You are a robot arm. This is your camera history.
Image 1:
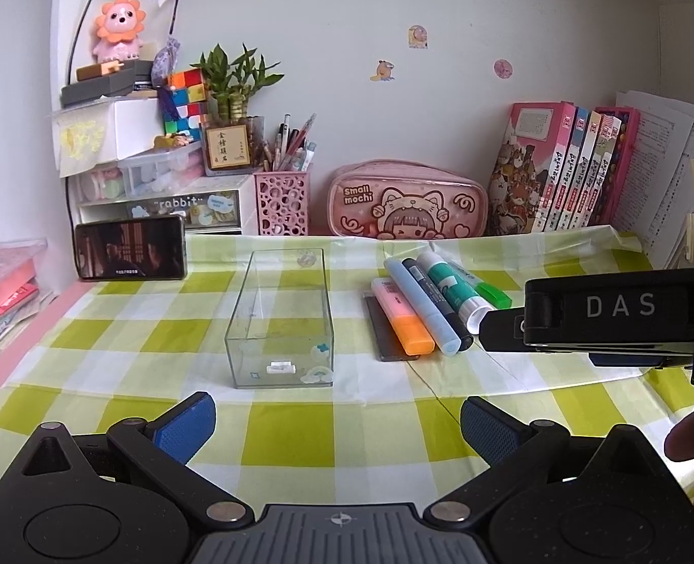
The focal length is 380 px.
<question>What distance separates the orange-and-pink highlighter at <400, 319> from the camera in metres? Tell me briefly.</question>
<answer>Estimated at 0.313 m.</answer>
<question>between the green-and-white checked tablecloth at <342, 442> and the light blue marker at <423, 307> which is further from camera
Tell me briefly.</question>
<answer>The light blue marker is further away.</answer>
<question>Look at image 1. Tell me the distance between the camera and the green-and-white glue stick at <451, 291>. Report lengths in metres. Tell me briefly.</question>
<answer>0.336 m or so.</answer>
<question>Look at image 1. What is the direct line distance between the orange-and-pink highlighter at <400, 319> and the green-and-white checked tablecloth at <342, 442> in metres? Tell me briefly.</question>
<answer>0.125 m or so.</answer>
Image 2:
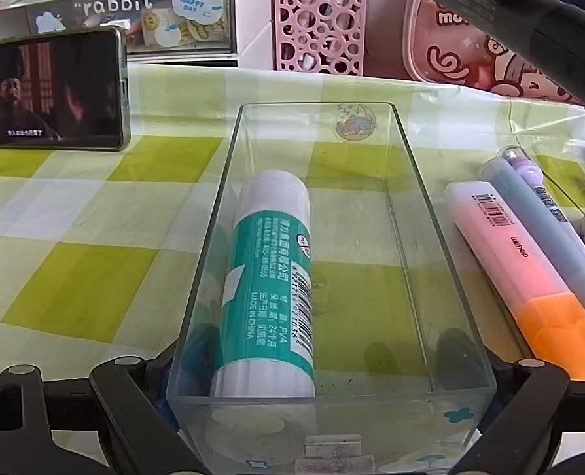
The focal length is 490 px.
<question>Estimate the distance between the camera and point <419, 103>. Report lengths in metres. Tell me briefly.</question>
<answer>I'd estimate 0.283 m.</answer>
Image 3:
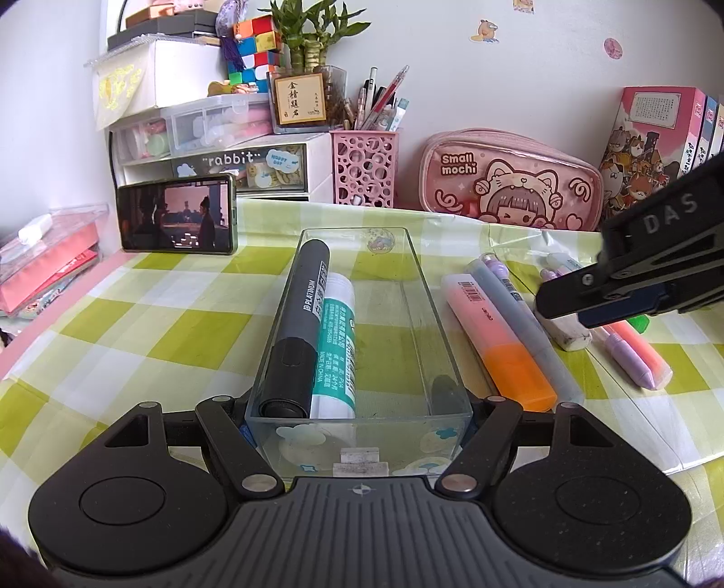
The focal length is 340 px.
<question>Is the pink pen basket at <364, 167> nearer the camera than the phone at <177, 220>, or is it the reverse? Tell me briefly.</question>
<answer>The phone is in front.</answer>
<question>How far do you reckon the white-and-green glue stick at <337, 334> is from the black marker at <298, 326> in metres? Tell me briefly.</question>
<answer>0.025 m</answer>
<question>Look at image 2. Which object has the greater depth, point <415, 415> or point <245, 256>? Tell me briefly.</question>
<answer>Point <245, 256> is further.</answer>
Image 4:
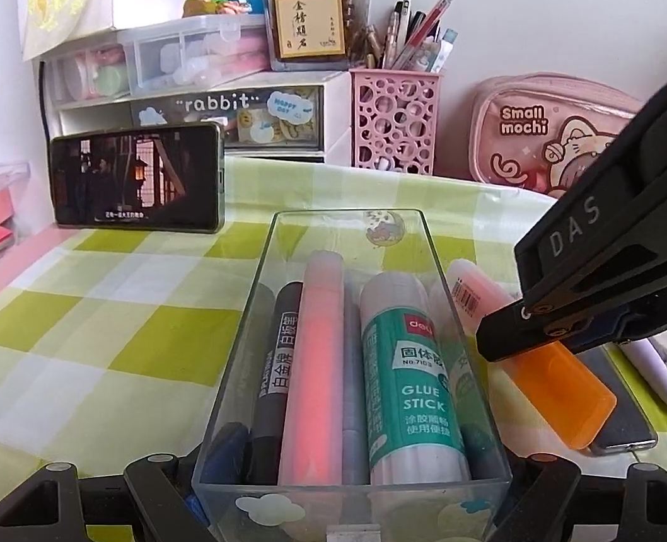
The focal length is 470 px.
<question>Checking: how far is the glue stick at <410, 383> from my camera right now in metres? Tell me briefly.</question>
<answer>The camera is 0.139 m from the glue stick at <410, 383>.</answer>
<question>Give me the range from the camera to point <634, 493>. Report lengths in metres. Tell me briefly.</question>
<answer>I'd estimate 0.068 m.</answer>
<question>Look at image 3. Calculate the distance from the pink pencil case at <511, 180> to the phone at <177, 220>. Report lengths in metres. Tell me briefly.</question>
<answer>0.347 m or so.</answer>
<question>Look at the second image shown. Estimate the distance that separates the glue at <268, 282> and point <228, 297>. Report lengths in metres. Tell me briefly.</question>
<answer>Around 0.013 m.</answer>
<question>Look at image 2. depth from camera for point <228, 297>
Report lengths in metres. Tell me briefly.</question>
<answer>About 0.148 m.</answer>
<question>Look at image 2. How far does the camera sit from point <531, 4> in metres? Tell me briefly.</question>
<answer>0.093 m from the camera.</answer>
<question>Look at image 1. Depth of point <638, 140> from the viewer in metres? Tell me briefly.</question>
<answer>Roughly 0.418 m from the viewpoint.</answer>
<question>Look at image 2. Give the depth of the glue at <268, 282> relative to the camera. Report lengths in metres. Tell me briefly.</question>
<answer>The depth is 0.147 m.</answer>
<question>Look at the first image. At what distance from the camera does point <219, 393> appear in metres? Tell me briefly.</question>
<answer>Around 0.254 m.</answer>
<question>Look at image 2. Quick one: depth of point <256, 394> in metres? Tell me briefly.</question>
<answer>The depth is 0.116 m.</answer>
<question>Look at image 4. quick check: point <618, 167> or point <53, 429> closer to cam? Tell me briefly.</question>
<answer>It looks like point <618, 167> is nearer.</answer>
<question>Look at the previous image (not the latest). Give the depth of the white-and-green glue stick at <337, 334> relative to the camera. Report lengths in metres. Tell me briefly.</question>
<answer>0.156 m from the camera.</answer>
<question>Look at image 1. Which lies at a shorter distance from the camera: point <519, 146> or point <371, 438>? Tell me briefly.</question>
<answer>Closer: point <371, 438></answer>
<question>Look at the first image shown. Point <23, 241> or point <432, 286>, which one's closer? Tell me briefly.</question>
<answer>Point <432, 286> sits closer.</answer>
